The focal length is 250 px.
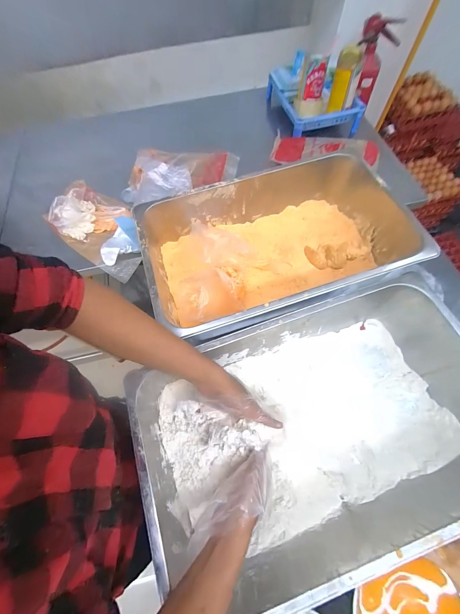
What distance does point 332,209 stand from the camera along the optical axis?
0.69 m

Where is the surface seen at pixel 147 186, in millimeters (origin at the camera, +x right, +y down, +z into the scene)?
(-238, -346, 724)

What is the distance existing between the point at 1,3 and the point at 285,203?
1.04 m

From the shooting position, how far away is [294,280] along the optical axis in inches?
24.03

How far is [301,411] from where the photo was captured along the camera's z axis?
50.2cm

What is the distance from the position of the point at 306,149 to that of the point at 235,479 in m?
0.90

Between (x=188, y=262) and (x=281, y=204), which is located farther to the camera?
(x=281, y=204)

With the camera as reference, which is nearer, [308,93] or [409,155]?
[308,93]

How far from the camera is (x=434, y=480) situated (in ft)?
1.32

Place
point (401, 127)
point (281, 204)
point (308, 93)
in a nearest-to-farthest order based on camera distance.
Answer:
point (281, 204) < point (308, 93) < point (401, 127)

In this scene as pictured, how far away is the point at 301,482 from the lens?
0.44m

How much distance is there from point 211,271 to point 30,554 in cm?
43.3

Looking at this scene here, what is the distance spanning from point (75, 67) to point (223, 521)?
1630 mm

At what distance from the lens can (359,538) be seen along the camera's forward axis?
337 millimetres

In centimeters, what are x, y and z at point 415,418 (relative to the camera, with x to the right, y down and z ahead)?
(34.8, 20.8, 47.4)

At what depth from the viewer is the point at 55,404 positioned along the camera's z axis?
0.24m

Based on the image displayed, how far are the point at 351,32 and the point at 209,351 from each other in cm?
136.9

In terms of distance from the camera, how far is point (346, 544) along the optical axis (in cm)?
33.6

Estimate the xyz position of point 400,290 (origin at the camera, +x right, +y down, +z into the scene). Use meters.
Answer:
(0.300, -0.028, 0.444)

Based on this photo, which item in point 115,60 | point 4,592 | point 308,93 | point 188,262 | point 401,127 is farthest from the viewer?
point 401,127

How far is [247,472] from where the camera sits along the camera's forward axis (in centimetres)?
35.3

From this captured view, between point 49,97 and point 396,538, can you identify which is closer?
point 396,538

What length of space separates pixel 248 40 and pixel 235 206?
1076 millimetres
